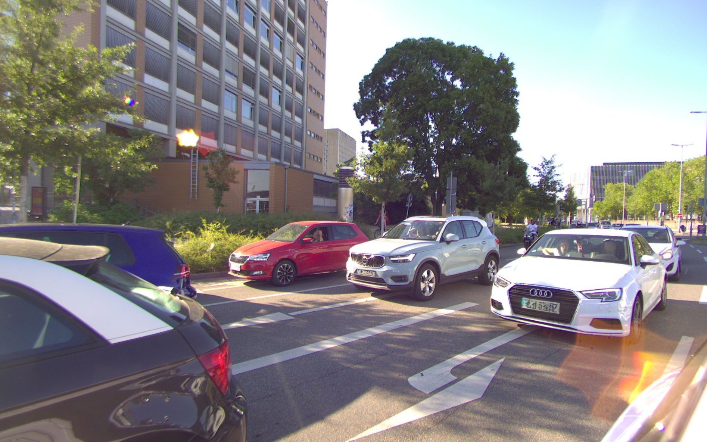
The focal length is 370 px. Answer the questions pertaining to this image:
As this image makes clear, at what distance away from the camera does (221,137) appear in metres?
39.3

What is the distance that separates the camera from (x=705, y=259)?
15358 mm

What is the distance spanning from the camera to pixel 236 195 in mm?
27730

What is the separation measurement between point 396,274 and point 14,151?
7.87 metres

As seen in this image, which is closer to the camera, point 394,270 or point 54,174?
point 394,270

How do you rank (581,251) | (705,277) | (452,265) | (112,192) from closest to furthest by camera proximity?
(581,251)
(452,265)
(705,277)
(112,192)

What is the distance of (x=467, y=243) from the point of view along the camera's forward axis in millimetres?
8158

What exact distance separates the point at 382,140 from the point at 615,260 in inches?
420

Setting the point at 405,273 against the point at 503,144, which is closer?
the point at 405,273

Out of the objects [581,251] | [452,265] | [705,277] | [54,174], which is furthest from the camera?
[54,174]

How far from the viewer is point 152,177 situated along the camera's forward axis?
25.3 metres

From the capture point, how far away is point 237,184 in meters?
27.7

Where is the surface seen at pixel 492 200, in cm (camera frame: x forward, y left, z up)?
(2367, -882, 127)

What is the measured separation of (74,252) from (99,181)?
2845 centimetres

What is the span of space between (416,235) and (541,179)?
1145 inches

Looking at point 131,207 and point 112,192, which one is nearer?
point 131,207

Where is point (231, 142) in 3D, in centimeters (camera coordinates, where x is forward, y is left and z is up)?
(4133, 1375, 855)

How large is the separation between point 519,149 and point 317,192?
61.3 ft

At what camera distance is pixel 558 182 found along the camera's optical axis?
32109 mm

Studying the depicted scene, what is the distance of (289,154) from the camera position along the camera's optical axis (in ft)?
180

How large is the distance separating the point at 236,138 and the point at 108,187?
18.4 meters

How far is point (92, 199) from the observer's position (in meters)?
24.8

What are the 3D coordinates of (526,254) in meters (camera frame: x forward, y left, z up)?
(6.14, -2.85, -0.52)
